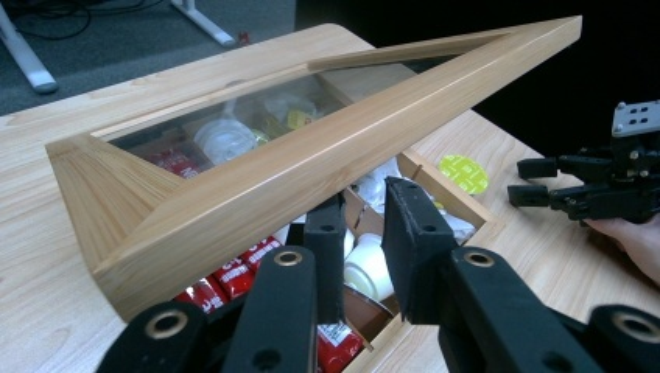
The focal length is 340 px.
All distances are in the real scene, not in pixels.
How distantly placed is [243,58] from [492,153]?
35.6 centimetres

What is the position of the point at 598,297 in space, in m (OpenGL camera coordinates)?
(0.260, -0.108, -0.322)

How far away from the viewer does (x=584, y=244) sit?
14.26 inches

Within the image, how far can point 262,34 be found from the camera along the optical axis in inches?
72.16

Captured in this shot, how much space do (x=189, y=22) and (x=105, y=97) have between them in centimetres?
167.8

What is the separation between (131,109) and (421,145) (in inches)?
13.13

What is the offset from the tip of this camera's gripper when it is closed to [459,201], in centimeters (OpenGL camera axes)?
(9.4, -0.6, -15.4)

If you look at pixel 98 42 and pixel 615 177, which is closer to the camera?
pixel 615 177

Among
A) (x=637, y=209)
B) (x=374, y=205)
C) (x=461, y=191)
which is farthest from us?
(x=637, y=209)

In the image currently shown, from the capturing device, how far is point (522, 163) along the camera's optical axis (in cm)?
39.9

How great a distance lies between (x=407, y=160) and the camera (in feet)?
0.936

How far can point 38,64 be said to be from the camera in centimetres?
129.0

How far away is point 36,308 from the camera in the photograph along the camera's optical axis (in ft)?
0.753

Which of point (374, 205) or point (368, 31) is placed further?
point (368, 31)

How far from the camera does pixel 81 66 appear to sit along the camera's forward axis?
4.586 feet

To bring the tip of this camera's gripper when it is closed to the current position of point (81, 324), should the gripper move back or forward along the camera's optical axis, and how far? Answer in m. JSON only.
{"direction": "forward", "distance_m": 0.117}

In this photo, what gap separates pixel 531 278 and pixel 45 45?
6.327ft

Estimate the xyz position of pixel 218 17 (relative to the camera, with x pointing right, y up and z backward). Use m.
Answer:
(-0.612, 0.939, -1.868)

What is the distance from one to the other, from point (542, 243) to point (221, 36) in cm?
172.1

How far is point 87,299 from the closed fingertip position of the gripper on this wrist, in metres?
0.235

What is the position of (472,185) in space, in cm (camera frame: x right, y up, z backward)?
(14.3, 0.0, -33.4)

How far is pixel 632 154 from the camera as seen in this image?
281mm

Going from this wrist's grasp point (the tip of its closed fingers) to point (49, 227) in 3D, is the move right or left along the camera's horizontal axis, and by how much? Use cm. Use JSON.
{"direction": "left", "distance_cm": 23.4}

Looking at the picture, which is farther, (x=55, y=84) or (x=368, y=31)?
(x=55, y=84)

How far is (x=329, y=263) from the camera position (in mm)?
78

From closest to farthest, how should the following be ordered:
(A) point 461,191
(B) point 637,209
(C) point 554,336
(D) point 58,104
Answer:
(C) point 554,336 → (A) point 461,191 → (B) point 637,209 → (D) point 58,104

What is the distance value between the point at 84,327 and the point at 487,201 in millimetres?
383
